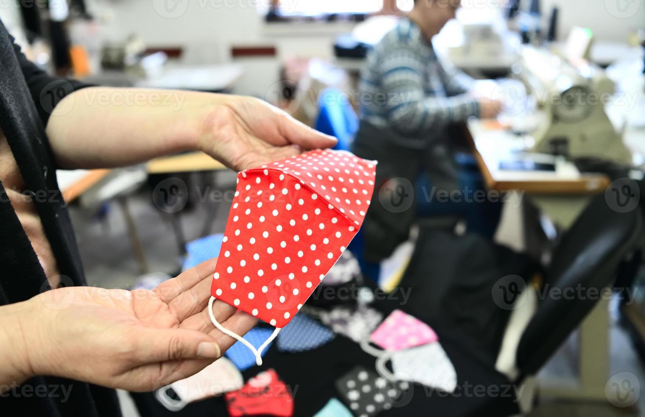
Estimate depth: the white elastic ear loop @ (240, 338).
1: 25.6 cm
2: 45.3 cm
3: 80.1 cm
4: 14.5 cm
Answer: 2
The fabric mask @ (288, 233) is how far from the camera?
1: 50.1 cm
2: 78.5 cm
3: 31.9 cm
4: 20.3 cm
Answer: 1
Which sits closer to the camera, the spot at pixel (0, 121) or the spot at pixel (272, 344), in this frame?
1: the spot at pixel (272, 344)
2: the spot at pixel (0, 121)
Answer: 2
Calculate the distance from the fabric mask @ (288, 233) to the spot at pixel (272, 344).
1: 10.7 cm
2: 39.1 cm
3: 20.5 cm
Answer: 3
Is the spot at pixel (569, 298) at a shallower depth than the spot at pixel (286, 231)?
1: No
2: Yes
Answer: 1
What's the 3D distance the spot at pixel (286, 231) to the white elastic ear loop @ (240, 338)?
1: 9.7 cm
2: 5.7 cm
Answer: 1
